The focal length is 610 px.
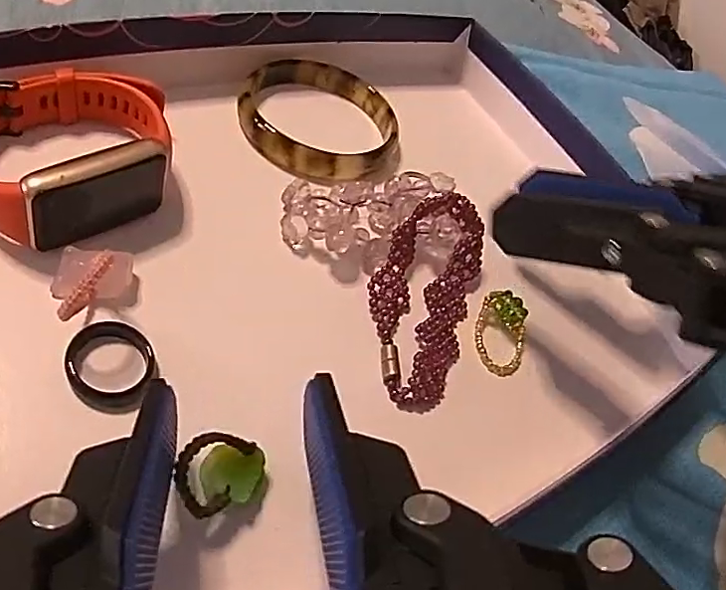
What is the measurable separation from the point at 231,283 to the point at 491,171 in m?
0.128

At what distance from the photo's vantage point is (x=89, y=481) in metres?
0.088

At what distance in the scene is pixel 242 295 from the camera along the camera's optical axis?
16.8cm

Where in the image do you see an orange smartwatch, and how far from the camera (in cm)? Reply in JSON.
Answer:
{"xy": [73, 175], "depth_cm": 13.9}

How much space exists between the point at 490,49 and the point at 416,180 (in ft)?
0.326

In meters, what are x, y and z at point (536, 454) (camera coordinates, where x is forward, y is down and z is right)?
(0.172, 0.047, 0.052)

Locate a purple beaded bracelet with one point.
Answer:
[425, 295]

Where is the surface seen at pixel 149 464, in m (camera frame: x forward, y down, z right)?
(0.095, 0.029, -0.034)

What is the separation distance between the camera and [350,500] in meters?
0.086

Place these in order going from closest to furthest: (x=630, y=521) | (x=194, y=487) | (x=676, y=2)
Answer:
(x=194, y=487)
(x=630, y=521)
(x=676, y=2)

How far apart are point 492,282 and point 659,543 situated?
10.6 centimetres

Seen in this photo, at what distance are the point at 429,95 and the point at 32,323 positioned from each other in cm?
19.7

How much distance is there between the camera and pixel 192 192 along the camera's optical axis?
0.183m

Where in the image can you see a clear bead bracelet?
[341, 211]

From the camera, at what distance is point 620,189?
0.563 ft

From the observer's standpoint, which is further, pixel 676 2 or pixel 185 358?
pixel 676 2

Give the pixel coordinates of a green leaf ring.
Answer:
[221,475]

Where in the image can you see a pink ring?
(91,281)

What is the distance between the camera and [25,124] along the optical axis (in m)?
0.170

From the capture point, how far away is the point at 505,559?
0.074m

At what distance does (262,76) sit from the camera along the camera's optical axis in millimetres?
221

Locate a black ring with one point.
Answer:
(110, 380)

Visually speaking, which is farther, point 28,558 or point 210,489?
point 210,489
